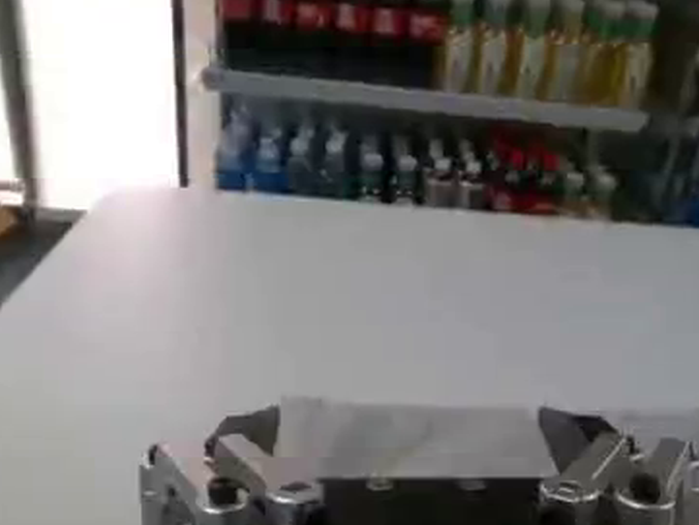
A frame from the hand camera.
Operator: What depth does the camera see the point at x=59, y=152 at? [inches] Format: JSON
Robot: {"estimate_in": 78.2}
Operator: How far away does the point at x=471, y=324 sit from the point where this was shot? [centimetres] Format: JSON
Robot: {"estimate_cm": 40.3}
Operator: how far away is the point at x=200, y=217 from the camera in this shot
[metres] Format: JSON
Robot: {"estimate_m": 0.509}
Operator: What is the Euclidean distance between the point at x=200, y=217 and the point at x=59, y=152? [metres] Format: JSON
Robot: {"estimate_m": 1.693}
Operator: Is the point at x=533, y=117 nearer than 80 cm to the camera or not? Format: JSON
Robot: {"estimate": false}
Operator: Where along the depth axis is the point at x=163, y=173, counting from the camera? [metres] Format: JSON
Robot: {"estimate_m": 2.011}
